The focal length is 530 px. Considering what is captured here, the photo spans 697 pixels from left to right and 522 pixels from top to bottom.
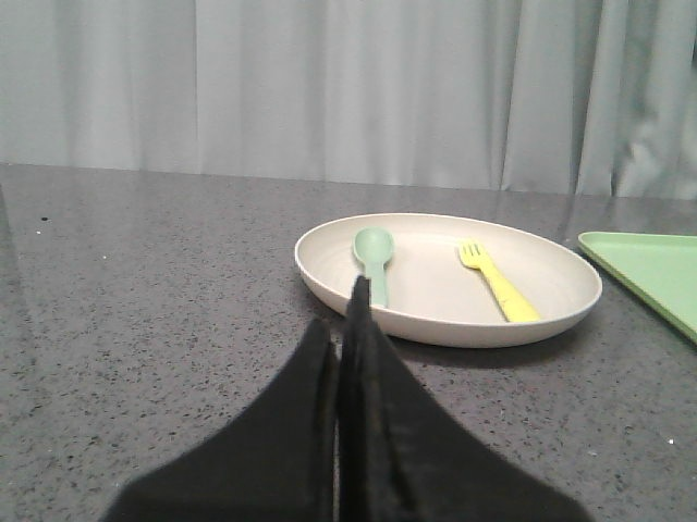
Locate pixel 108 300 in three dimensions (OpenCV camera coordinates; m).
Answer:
(-0.169, 0.045, 0.377)

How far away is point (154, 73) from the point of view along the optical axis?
731mm

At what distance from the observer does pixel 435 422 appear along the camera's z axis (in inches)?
3.11

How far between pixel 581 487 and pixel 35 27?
0.81 m

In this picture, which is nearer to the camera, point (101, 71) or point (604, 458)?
point (604, 458)

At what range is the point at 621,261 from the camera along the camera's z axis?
50.7cm

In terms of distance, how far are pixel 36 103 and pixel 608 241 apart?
0.75 meters

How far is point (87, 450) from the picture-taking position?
238 millimetres

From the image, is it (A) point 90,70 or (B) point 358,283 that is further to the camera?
(A) point 90,70

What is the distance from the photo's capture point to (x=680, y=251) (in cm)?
54.5

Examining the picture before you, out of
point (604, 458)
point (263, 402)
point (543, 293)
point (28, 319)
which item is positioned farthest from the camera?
point (543, 293)

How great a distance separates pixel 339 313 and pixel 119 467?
0.586 ft

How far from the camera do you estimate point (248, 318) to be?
0.36m

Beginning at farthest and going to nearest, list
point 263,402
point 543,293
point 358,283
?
point 543,293
point 358,283
point 263,402

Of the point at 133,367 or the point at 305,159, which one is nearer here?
the point at 133,367

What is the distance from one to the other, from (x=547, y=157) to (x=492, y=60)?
6.21 inches

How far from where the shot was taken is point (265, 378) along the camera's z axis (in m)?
0.30

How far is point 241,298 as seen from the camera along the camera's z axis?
0.39m

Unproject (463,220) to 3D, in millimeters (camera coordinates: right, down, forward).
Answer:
(108, -16, 507)

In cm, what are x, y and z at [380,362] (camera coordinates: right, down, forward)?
(0.6, 2.3, 9.8)

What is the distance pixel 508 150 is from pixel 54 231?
57.7 cm

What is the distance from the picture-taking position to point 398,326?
1.043 ft

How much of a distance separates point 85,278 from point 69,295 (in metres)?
0.03
